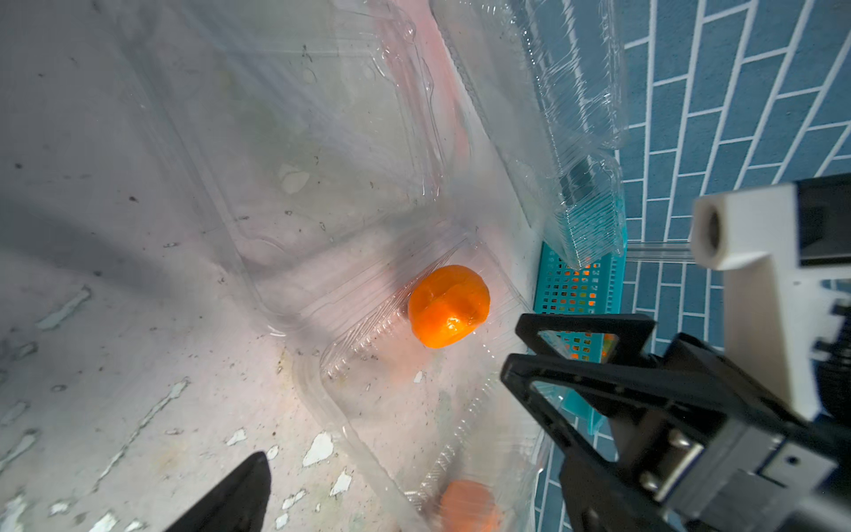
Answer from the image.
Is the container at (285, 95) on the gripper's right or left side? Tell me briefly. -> To reach the container at (285, 95), the hand has to go left.
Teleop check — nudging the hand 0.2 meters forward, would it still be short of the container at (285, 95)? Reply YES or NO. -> NO
